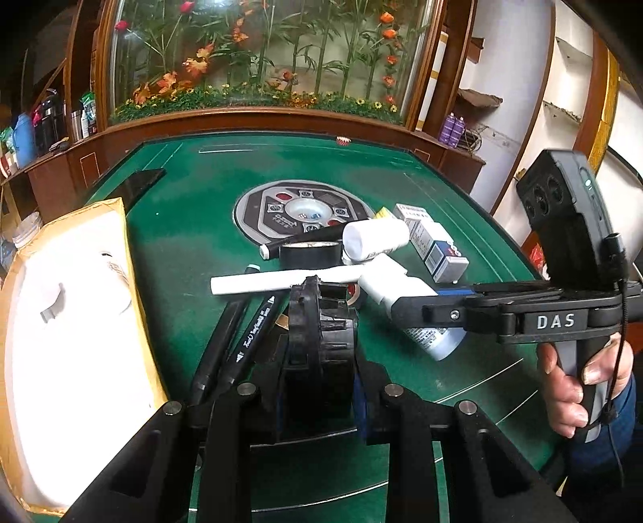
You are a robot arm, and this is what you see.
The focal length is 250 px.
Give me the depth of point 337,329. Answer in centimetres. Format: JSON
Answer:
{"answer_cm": 9.5}
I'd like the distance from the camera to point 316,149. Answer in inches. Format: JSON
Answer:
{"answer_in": 20.7}
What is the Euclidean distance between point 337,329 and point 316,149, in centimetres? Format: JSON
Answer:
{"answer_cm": 53.8}
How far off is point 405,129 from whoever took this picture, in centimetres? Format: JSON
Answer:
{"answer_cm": 122.3}
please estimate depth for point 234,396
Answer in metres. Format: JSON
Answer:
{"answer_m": 0.072}
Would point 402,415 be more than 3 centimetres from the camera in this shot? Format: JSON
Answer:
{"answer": true}
